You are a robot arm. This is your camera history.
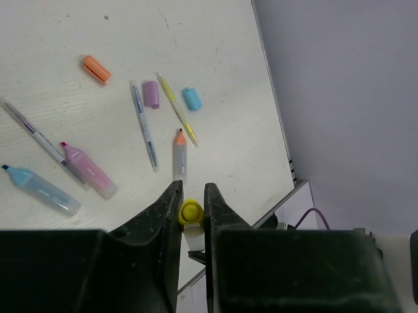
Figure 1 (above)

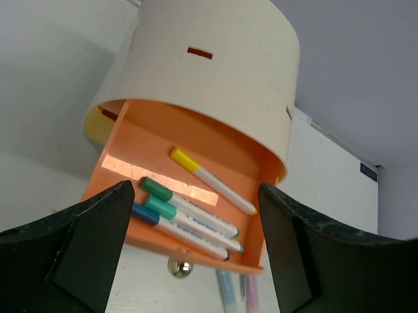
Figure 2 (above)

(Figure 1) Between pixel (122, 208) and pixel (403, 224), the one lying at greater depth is pixel (403, 224).
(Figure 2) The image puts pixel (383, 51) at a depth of 47.3 cm.
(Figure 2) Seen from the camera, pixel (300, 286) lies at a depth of 8.5 cm.
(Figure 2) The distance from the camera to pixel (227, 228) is 27.2 cm.
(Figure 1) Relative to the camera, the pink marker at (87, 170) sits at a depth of 36.2 cm.
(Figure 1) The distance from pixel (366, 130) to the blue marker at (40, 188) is 67.2 cm.
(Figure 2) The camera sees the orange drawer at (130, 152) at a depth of 23.4 cm.
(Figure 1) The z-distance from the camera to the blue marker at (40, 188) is 32.4 cm.
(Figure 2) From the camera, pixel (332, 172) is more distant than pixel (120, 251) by 58.3 cm.
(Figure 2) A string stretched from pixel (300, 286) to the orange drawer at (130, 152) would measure 18.5 cm.
